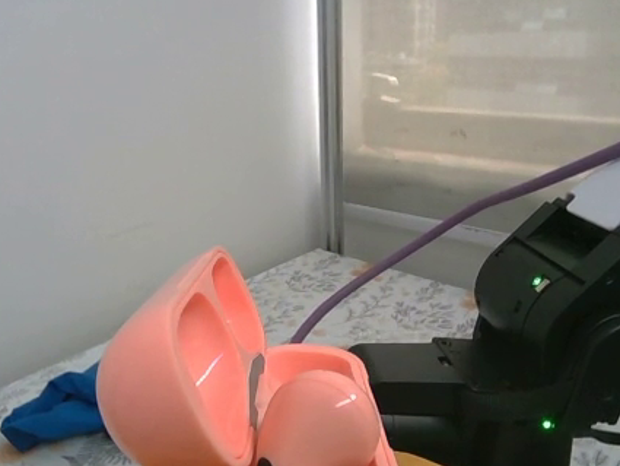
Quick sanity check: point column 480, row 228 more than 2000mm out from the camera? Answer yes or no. no
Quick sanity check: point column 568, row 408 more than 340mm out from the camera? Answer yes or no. no
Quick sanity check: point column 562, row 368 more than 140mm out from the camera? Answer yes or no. yes
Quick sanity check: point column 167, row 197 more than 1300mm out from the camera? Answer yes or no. no
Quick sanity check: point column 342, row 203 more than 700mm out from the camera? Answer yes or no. yes
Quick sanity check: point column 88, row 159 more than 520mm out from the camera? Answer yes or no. yes
